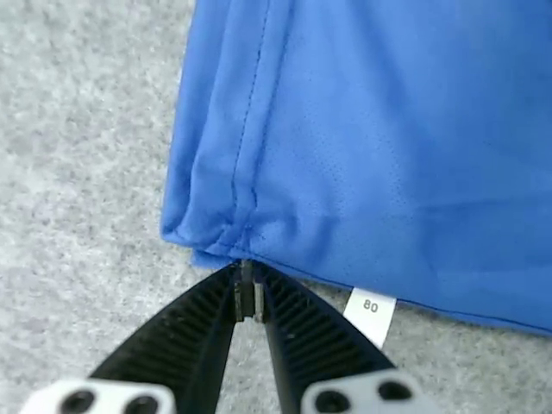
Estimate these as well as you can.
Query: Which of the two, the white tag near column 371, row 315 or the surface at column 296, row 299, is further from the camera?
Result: the white tag near column 371, row 315
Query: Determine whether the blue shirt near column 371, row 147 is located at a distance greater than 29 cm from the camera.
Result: no
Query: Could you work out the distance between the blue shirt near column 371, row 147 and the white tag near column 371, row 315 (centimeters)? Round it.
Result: ~6 cm
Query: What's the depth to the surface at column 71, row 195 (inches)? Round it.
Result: ~5 in
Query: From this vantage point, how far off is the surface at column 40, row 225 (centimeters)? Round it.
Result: ~13 cm
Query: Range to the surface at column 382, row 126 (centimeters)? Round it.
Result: ~13 cm
